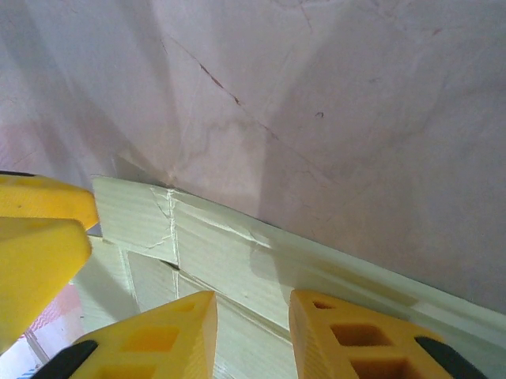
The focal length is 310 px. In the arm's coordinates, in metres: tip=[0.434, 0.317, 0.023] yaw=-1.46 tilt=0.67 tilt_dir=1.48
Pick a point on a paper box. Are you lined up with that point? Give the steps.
Paper box: at (229, 249)
Spot straight below the gripper: (269, 294)
Error right in the image ≈ -0.016 m
Error up in the image ≈ 0.011 m
Image right, in the arm's axes = (cos(yaw), sin(yaw)) = (cos(-1.46), sin(-1.46)) = (0.111, -0.994)
Image up, in the arm's axes = (-sin(yaw), cos(yaw)) = (0.994, 0.111)
Move = error right × image right + error up × image up = -0.016 × (0.111, -0.994) + 0.011 × (0.994, 0.111) = (0.009, 0.017) m
Goal = tip + move = (0.434, 0.317) + (0.009, 0.017) = (0.443, 0.334) m
Distance to move = √(0.009² + 0.017²) = 0.019 m
Lined up (within 0.02 m)? 0.019 < 0.02, so yes
